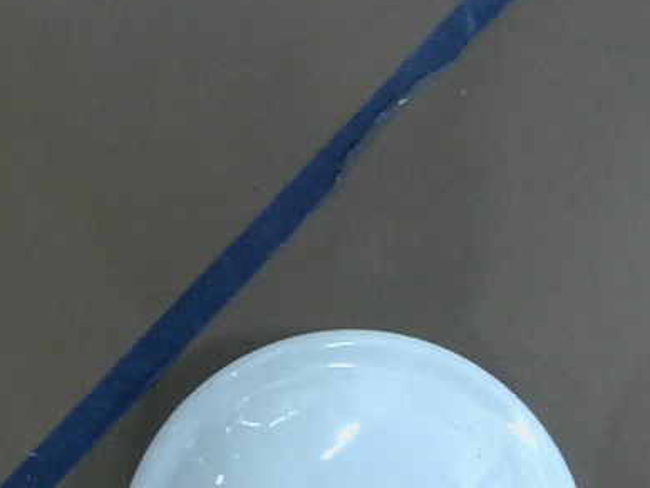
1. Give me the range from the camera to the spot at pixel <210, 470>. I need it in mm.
173 millimetres
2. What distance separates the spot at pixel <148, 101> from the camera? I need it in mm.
188 millimetres
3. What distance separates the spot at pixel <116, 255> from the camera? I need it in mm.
186 millimetres
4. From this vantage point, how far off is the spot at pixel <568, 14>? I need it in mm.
195 millimetres
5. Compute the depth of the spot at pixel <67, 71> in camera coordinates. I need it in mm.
187 millimetres
